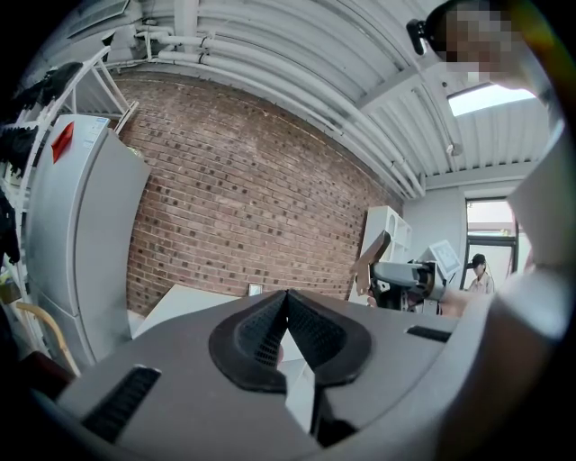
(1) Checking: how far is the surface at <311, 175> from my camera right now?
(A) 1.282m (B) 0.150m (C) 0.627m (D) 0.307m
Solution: A
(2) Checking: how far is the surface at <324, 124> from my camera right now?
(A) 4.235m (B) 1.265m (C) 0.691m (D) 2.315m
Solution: B
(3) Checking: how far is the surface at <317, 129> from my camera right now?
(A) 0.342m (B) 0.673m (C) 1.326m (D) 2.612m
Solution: C
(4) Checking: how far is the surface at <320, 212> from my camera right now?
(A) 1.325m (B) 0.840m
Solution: A
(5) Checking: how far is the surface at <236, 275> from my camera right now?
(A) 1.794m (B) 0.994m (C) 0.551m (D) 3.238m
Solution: B
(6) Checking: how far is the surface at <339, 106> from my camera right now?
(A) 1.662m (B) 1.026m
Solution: B
